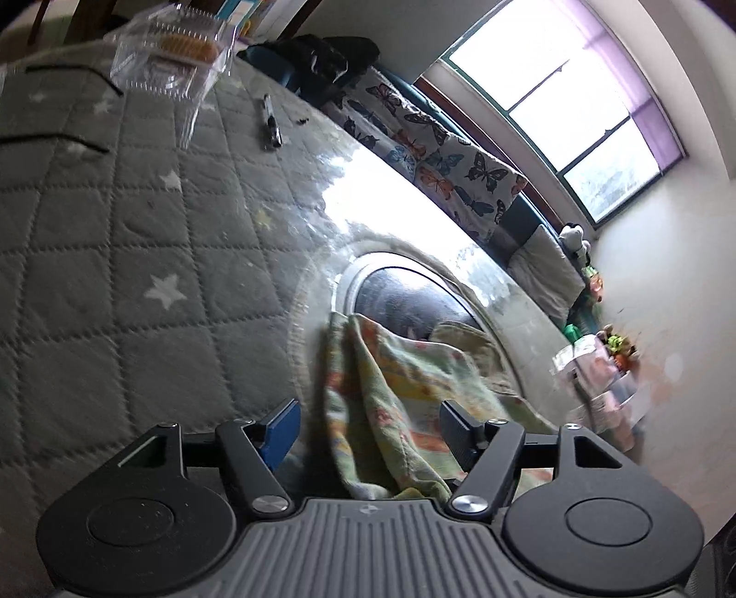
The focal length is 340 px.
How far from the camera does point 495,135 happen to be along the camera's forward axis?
2.24 meters

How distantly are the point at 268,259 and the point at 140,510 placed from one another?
7.98 inches

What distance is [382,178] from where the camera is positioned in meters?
0.47

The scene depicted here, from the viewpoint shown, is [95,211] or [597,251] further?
[597,251]

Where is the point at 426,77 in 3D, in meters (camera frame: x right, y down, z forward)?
(0.406, -1.815, 2.029)

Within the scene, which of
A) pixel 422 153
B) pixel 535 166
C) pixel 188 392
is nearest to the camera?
pixel 188 392

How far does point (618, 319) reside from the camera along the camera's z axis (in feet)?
6.75

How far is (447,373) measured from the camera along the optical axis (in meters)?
0.26

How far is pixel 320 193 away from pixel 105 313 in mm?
246

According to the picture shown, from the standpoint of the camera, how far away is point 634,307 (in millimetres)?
1965

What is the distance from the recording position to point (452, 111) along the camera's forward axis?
76.44 inches

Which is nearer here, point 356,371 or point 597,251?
point 356,371

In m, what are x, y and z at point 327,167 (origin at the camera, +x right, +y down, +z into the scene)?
(-0.051, -0.184, 0.372)

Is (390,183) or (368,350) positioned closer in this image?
(368,350)

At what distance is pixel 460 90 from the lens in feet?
6.78

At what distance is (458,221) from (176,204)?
1775 mm

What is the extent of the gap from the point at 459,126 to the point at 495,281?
177.4 centimetres

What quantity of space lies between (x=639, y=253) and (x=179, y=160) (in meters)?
3.02

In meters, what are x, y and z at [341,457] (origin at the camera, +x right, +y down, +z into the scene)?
(-0.015, 0.067, 0.164)

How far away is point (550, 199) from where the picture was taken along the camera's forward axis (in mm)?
2480

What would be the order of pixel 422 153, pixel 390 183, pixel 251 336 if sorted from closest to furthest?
pixel 251 336 < pixel 390 183 < pixel 422 153

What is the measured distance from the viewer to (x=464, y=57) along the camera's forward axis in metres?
1.98

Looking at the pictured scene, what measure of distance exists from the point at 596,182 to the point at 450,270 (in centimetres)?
299.0
